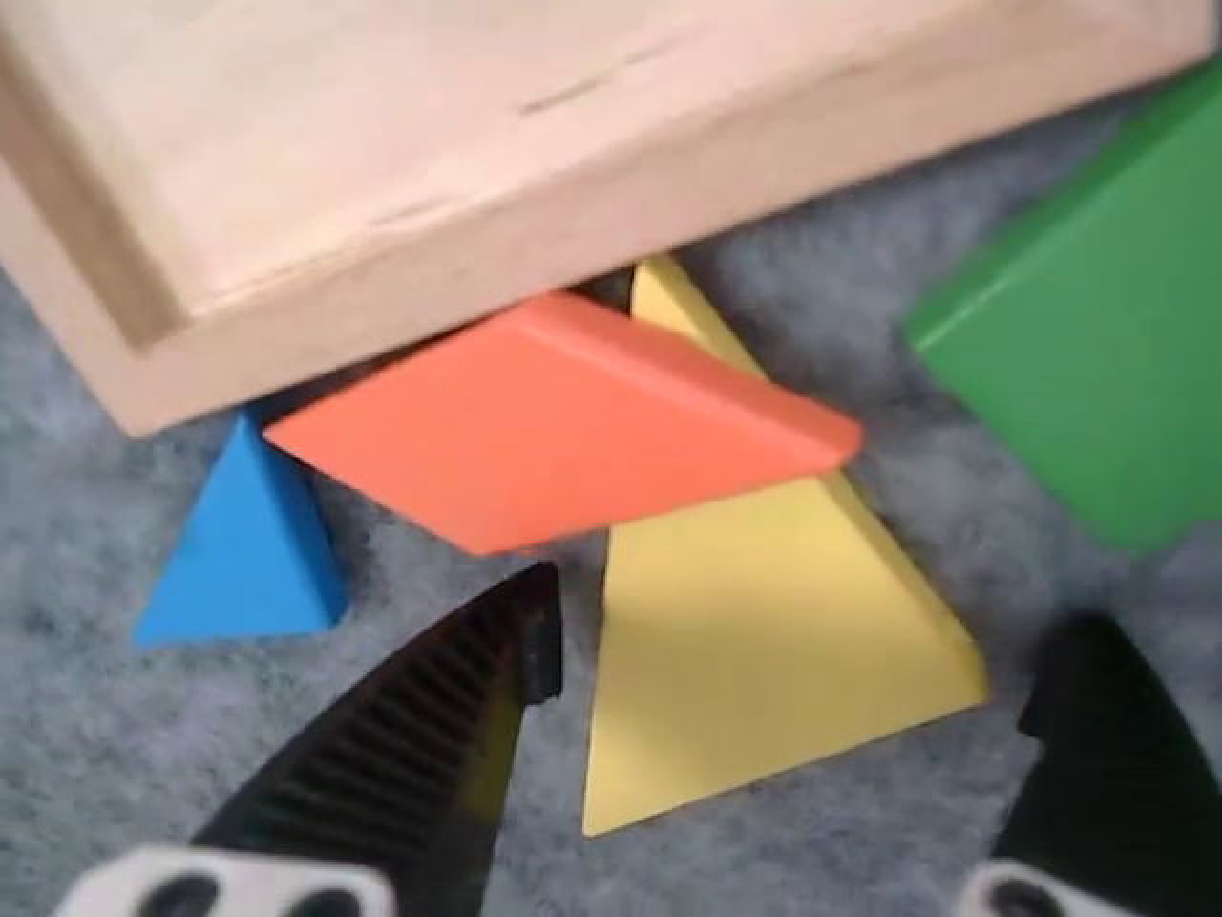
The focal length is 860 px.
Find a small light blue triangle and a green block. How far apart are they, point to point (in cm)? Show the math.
Small light blue triangle: at (237, 553), depth ≈ 12.1 cm
Green block: at (1108, 363), depth ≈ 8.9 cm
Gap across the image ≈ 10.5 cm
Depth gap = 12.1 - 8.9 = 3.2 cm
Total distance = sqrt(gap across the image^2 + depth gap^2) = sqrt(10.5^2 + 3.2^2) = 11.0 cm
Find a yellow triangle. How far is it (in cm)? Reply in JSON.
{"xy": [766, 669], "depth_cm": 11.6}
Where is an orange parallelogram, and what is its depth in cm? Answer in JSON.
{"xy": [552, 428], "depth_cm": 9.9}
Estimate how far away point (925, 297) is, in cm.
9.6
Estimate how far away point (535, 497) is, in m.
0.105
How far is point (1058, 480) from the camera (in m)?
0.096
